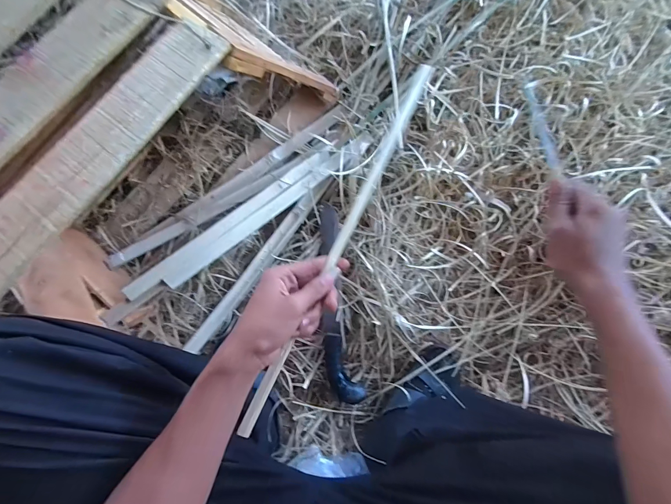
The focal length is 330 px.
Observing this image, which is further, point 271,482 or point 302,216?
point 302,216

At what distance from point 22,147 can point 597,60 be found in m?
0.924

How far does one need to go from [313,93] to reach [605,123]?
56.0 centimetres

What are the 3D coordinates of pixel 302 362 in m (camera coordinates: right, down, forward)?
(-0.063, 0.209, 0.616)

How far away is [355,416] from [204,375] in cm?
39.1

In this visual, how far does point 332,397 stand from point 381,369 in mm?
106

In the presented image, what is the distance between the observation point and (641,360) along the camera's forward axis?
28.1cm

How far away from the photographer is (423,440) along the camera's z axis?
0.486m

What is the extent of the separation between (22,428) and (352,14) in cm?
85.6

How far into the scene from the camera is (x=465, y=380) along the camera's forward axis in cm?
62.4

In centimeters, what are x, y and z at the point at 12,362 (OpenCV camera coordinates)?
(-26.2, 9.0, 26.5)

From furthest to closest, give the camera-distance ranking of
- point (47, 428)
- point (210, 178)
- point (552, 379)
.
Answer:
point (210, 178), point (552, 379), point (47, 428)

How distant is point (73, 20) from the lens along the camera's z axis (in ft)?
1.316

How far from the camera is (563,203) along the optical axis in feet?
1.110

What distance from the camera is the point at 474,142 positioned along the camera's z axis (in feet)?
2.008

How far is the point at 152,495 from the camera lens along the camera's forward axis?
27.9 centimetres

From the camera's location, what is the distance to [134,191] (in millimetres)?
653

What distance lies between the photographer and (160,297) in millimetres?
598

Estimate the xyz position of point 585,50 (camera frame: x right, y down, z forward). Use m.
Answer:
(0.480, -0.387, 0.625)

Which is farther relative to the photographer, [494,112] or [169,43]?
[494,112]

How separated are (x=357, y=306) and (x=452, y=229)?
245mm

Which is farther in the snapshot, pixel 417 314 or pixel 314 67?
pixel 314 67

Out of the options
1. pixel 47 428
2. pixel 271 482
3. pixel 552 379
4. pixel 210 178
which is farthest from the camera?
pixel 210 178
